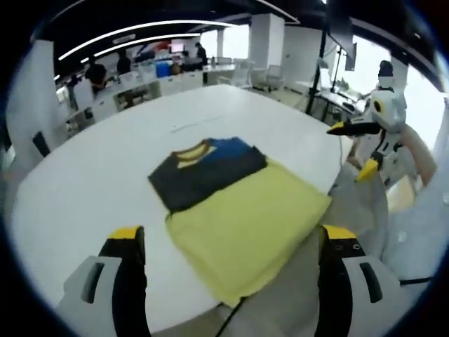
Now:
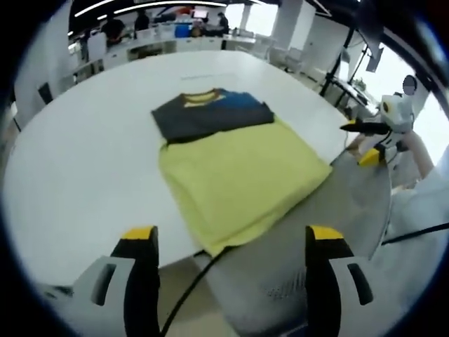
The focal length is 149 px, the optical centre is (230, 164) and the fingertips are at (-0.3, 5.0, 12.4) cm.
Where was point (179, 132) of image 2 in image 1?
[180, 199]
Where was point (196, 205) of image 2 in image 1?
[209, 267]
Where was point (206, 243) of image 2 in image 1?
[224, 296]
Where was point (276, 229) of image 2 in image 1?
[285, 271]
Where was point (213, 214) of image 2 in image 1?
[226, 272]
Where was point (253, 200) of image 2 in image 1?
[259, 252]
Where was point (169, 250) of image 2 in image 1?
[194, 306]
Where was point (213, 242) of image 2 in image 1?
[230, 295]
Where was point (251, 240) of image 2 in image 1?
[263, 287]
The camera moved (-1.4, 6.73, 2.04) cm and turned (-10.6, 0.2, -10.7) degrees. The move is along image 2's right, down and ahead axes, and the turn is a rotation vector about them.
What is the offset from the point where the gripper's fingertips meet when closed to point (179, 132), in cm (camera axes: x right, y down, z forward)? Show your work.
In image 1: (180, 199)
Lens distortion: too large to triangulate
Estimated depth ≈ 31.5 cm
Right of the camera ≈ -11.3 cm
Down from the camera ≈ -7.1 cm
Offset = (right, down, depth) - fingertips = (-11.3, -7.1, 31.5) - (-0.3, 5.0, 12.4) = (-11.0, -12.1, 19.1) cm
If I closed now, would that point be between the fingertips? no
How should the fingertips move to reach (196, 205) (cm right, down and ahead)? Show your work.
In image 1: (209, 267)
Lens distortion: too large to triangulate
Estimated depth ≈ 22.9 cm
Right of the camera ≈ -5.5 cm
Down from the camera ≈ 6.6 cm
Offset = (right, down, depth) - fingertips = (-5.5, 6.6, 22.9) - (-0.3, 5.0, 12.4) = (-5.2, 1.6, 10.5) cm
If I closed now, would that point be between the fingertips? no
